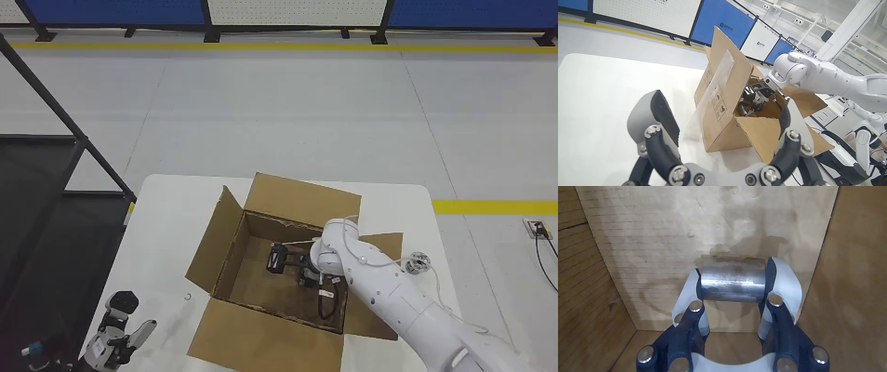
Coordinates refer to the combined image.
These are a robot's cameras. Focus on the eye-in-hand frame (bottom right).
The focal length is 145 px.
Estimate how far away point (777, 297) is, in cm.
8.7
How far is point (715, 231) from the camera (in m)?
0.129
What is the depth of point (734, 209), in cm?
12.0
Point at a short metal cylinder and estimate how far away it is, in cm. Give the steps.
Position in the image: (732, 283)
Edge pixels: (701, 278), (764, 281)
Apparent span = √((764 − 701)² + (281 − 278)²) = 63 px
Physical span ≈ 4.8 cm
Distance from the camera = focal length × physical span / apparent span = 145 × 4.8 / 63 = 11.0 cm
